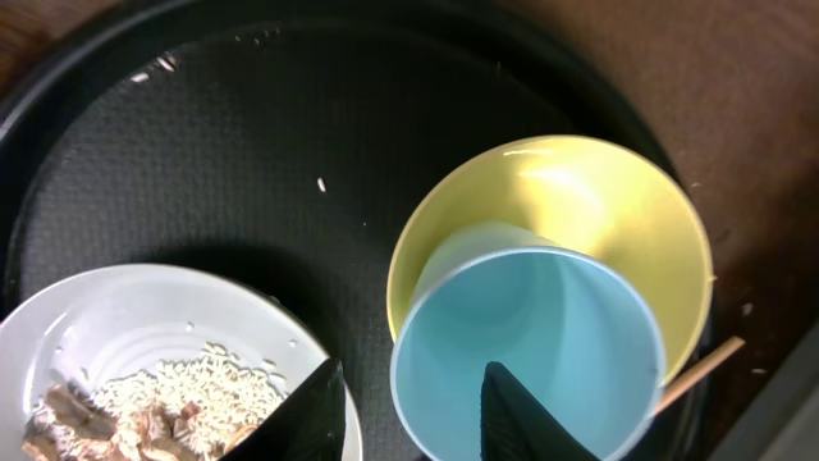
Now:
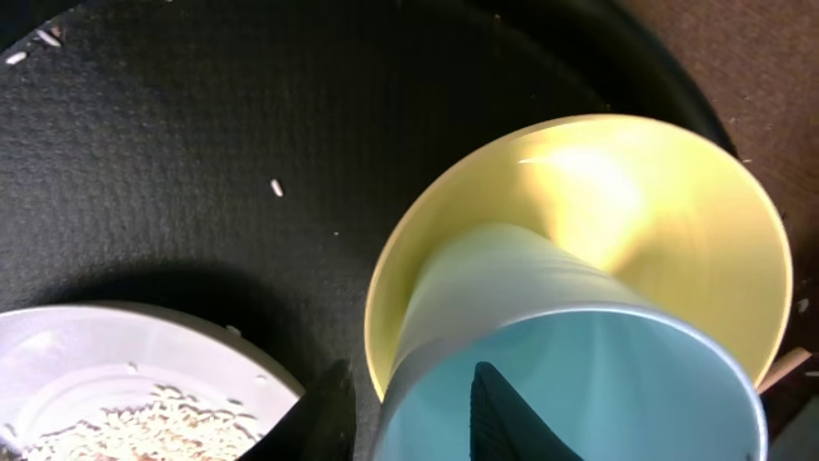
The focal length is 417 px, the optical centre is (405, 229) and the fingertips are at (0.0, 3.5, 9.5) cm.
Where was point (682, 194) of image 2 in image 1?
[633, 203]
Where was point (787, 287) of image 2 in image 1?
[706, 273]
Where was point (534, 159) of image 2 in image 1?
[524, 173]
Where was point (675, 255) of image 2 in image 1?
[632, 254]
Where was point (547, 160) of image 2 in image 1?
[534, 175]
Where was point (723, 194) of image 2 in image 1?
[661, 202]
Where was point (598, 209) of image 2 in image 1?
[572, 216]
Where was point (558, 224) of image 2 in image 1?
[542, 224]
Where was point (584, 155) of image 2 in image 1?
[560, 171]
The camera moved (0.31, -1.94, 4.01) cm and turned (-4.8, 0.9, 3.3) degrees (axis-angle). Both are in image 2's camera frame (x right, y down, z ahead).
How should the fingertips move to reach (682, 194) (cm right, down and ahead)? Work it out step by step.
In image 1: (633, 203)
Lens distortion: small
With the camera's turn undone = (633, 203) rotated by (4.8, -0.9, -3.3) degrees = (624, 155)
Disparity in x = 624 - 682 = -58 px
Pixels from centre = 624 - 405 = 219 px
Depth = (focal length × move right - pixels from centre × move ahead) / disparity = (417 × 0.31 - 219 × 4.01) / (-58) = (129.27 - 878.19) / (-58) = -748.92 / (-58) = 12.9 cm
Right of the camera = (x - centre x) × depth / focal length = (682 - 405) × 12.9 / 417 = 8.6 cm
Down from the camera = (y - centre y) × depth / focal length = (194 - 229) × 12.9 / 417 = -1.1 cm
From the fingertips = (right, down, depth) - fingertips = (8.6, -1.1, 12.9) - (0.0, 3.5, 9.5) = (8.6, -4.6, 3.4) cm
Between the fingers? no
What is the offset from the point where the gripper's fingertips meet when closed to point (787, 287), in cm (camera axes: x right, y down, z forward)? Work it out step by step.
In image 1: (706, 273)
Lens distortion: small
With the camera's turn undone = (706, 273) rotated by (4.8, -0.9, -3.3) degrees = (696, 221)
Disparity in x = 696 - 787 = -91 px
Pixels from centre = 696 - 405 = 291 px
Depth = (focal length × move right - pixels from centre × move ahead) / disparity = (417 × 0.31 - 291 × 4.01) / (-91) = (129.27 - 1166.91) / (-91) = -1037.64 / (-91) = 11.4 cm
Right of the camera ≈ 10.6 cm
Down from the camera ≈ 1.6 cm
From the fingertips = (right, down, depth) - fingertips = (10.6, 1.6, 11.4) - (0.0, 3.5, 9.5) = (10.6, -1.9, 1.9) cm
Between the fingers? no
